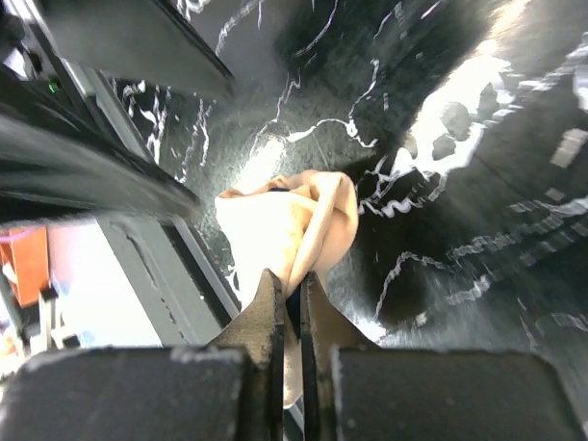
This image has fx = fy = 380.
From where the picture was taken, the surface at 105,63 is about sixteen centimetres away.
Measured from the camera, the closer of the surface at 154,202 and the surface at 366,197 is the surface at 154,202.
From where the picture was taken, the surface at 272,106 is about nineteen centimetres away.
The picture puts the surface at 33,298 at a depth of seventy-three centimetres.
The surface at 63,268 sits sixty-one centimetres from the camera.
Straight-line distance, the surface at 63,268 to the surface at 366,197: sixty-one centimetres.
